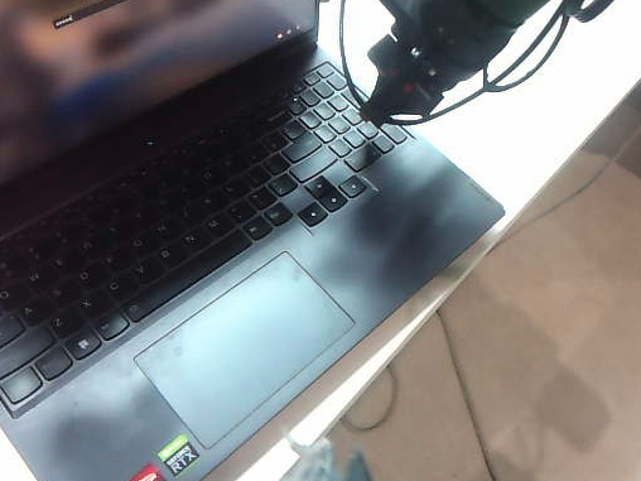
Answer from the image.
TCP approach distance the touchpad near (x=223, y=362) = 8.6 in
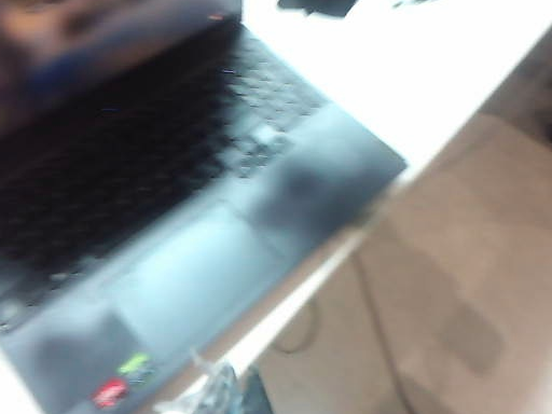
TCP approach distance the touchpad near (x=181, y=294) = 8.8 in
